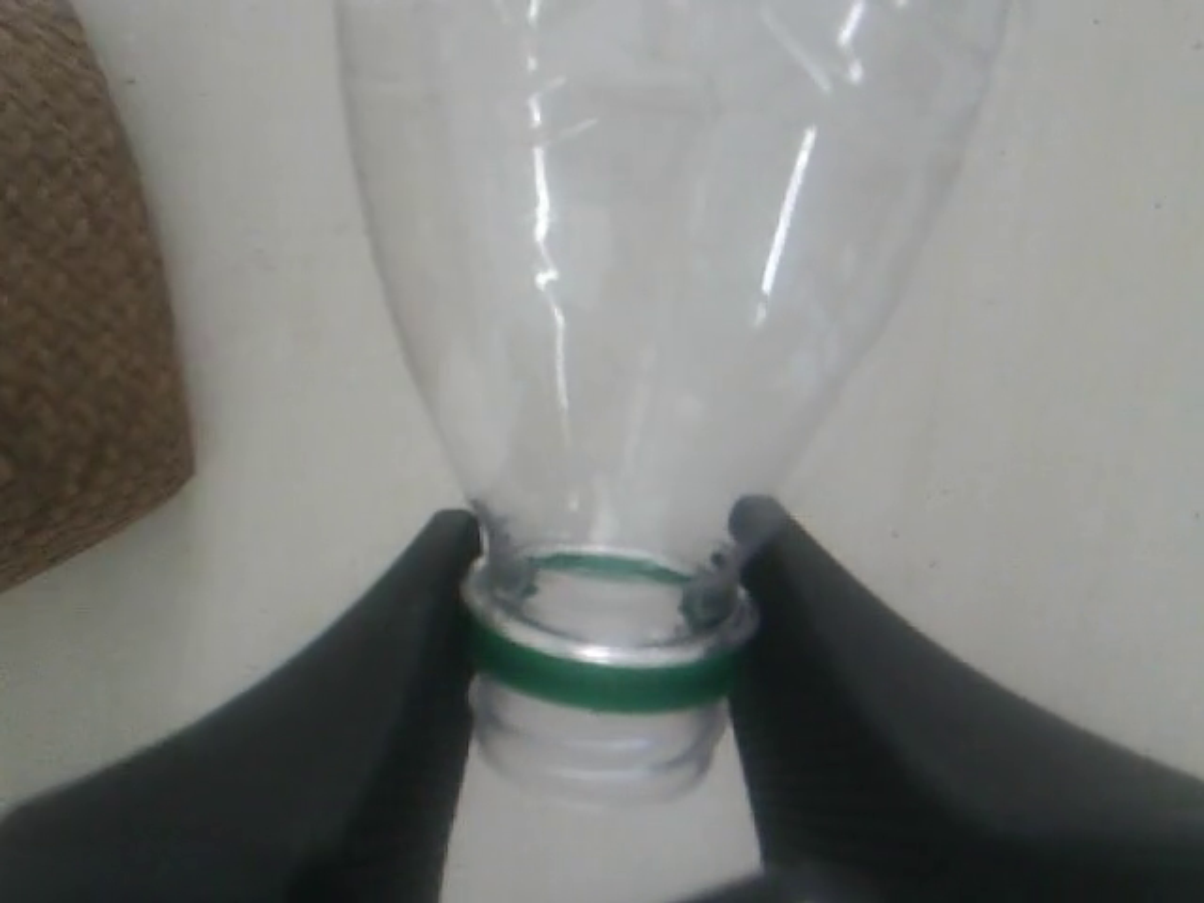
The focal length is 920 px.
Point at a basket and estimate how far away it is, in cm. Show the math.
Position in the image: (76, 320)
Edge pixels: (96, 63), (96, 542)
Span in pixels = 542 - 63 = 479 px
True span ~ 13.8 cm
Distance = focal length * true span / span in pixels = 920 * 13.8 / 479 = 26.5 cm
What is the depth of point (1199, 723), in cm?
24.0
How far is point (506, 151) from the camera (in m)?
0.260
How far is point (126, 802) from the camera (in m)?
0.063
